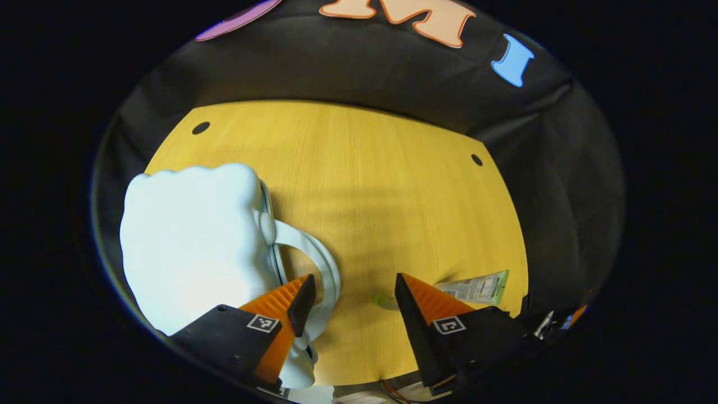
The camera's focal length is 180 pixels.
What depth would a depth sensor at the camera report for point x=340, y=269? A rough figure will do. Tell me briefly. Close to 244 mm.
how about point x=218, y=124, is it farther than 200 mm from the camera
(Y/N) Y
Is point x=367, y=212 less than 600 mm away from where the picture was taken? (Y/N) Y
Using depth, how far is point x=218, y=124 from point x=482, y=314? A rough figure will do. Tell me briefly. approx 543 mm
